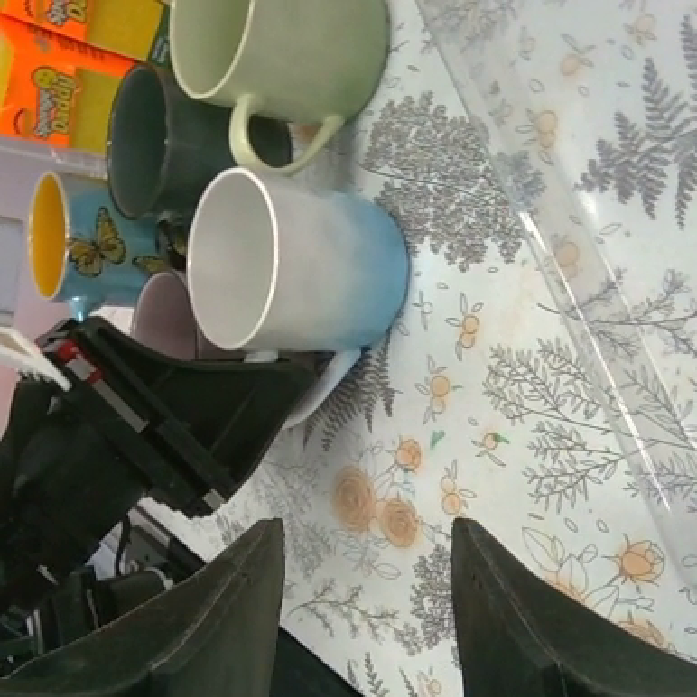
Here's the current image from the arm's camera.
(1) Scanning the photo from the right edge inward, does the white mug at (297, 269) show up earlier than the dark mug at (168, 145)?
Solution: Yes
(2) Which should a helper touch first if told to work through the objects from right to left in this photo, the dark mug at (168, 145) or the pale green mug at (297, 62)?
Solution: The pale green mug
